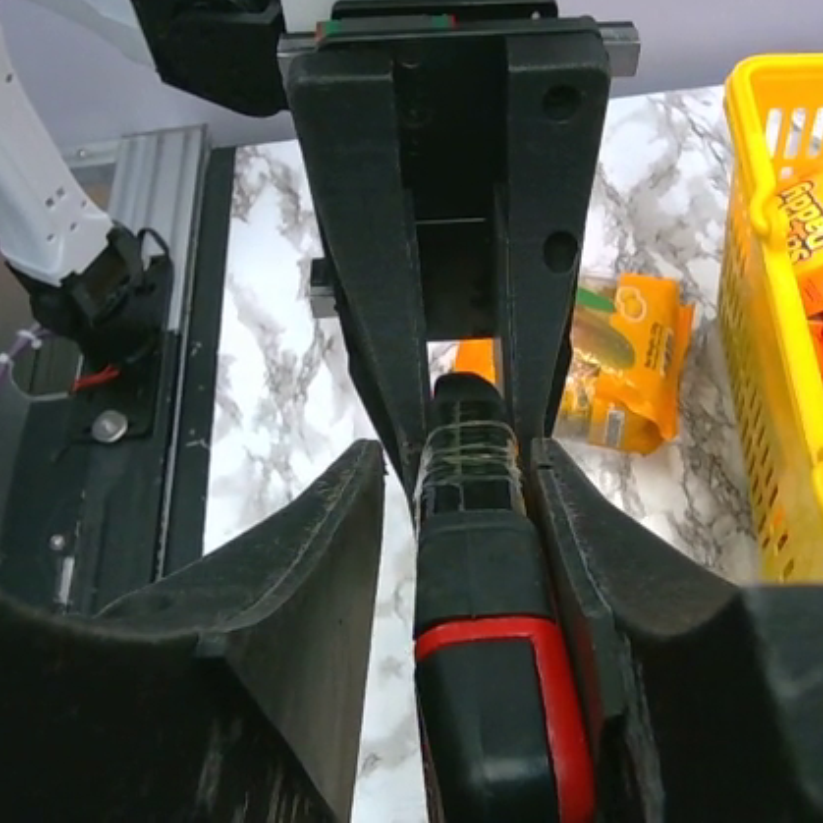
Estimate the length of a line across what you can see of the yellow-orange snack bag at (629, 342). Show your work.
Physical span ~ 13.9 cm
Endpoints: (613, 449), (640, 276)
Span in the image = sqrt((640 - 613)**2 + (449 - 276)**2) = 175 px
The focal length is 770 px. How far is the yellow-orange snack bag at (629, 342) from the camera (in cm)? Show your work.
Distance from the camera = focal length * physical span / span in the image = 770 * 13.9 / 175 = 61.2 cm
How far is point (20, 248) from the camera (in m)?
0.544
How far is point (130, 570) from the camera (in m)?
0.585
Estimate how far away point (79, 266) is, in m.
0.571
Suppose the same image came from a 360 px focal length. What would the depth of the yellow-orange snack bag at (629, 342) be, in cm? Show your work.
Distance from the camera = focal length * physical span / span in the image = 360 * 13.9 / 175 = 28.6 cm
